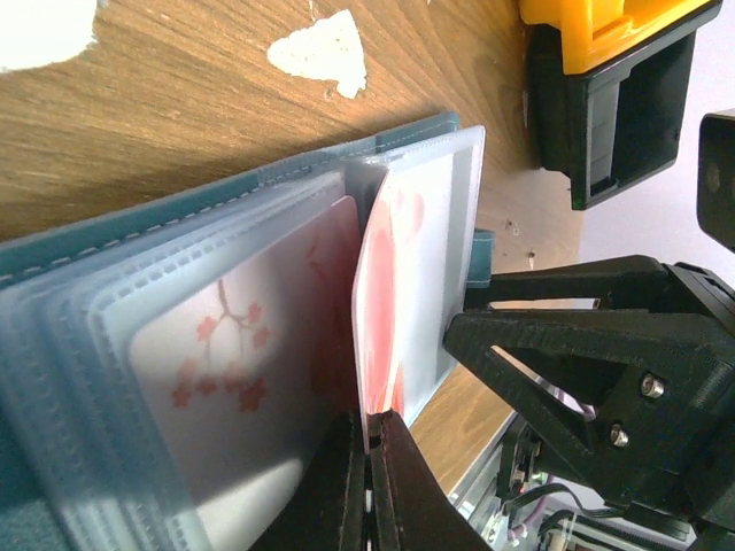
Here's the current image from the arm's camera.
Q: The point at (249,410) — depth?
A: About 70 millimetres.
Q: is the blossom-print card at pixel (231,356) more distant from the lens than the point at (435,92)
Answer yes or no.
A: No.
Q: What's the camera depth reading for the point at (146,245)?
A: About 54 millimetres.
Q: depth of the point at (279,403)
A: About 77 millimetres.
